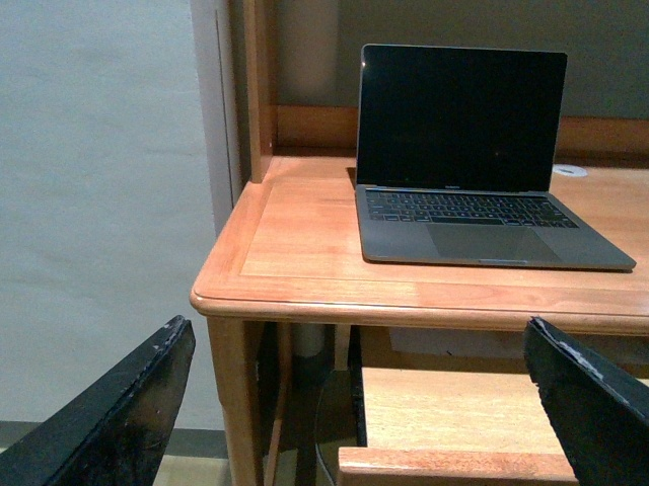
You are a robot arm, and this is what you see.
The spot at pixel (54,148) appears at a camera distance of 60.0 cm.
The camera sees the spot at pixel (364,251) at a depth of 43.6 cm.
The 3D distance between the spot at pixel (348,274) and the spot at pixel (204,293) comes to 14.1 cm.
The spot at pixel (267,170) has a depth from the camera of 67.3 cm.
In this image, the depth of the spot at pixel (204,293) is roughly 38.4 cm.
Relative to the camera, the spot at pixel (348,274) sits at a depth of 41.0 cm.
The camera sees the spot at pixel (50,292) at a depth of 72.8 cm.
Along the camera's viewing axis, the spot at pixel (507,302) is 37.3 cm out.
